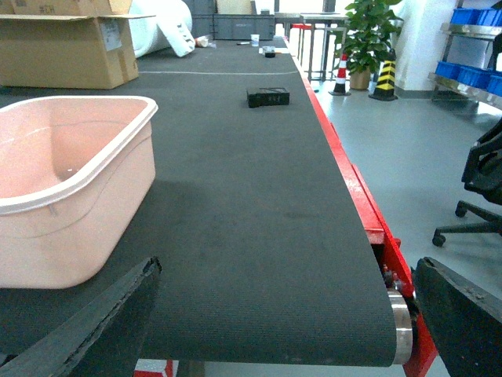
does the tool need to go right to center on the end roller at column 400, row 315
Return a boolean.
True
From the tips of the fingers, how far forward along the approach axis is the end roller at column 400, row 315 in centimetres? Leave out the unit.
16.2
What vertical offset, in the gripper frame, lies between the end roller at column 400, row 315 and the gripper's approach axis in centimetres?
down: 22.3
